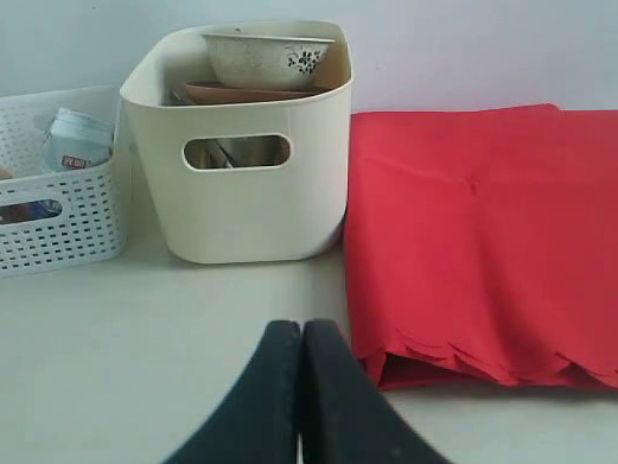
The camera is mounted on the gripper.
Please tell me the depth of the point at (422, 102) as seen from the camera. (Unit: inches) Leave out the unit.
26.8
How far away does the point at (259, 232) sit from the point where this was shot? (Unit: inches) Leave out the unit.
18.2
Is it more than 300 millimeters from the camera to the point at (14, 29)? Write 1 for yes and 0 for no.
1
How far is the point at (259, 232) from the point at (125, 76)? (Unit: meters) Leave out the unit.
0.318
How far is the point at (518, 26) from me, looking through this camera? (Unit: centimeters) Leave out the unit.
62.9
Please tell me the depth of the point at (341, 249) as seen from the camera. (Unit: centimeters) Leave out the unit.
49.6
